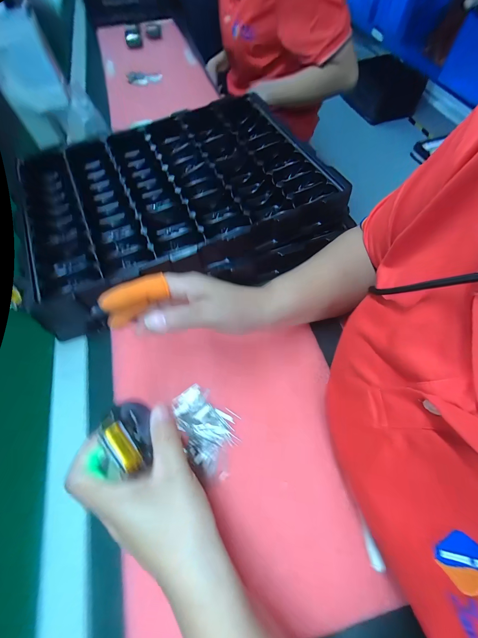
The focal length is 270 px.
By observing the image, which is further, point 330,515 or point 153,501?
point 330,515

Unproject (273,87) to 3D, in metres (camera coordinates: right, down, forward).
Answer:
(0.087, -0.590, 0.681)

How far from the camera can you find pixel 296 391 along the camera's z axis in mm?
324

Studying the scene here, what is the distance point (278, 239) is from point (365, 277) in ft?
0.432

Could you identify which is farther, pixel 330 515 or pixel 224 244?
pixel 224 244

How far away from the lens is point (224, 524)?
26.3 centimetres

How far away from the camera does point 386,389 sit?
0.208 metres

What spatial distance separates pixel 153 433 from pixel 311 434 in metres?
0.180

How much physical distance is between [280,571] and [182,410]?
0.579 feet

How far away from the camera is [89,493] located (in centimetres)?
18.8

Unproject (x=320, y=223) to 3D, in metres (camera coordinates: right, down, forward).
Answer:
(0.125, -0.146, 0.406)

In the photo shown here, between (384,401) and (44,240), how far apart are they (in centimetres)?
46.6

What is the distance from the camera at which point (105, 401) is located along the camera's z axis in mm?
398

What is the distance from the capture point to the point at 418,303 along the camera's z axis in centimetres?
19.0

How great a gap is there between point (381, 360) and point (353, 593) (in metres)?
0.208

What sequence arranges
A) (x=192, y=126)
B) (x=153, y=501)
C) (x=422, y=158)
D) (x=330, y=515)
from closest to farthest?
(x=153, y=501) < (x=330, y=515) < (x=192, y=126) < (x=422, y=158)

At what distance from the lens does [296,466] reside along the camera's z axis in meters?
0.287

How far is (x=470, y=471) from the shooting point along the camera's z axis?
0.152 meters

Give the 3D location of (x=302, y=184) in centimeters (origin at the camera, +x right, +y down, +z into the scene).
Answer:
(10.2, -21.5, 42.8)

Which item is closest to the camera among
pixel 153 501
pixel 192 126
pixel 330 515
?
pixel 153 501

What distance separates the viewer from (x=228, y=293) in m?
0.261

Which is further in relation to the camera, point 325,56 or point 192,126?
point 325,56

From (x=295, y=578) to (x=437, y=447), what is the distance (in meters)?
0.187
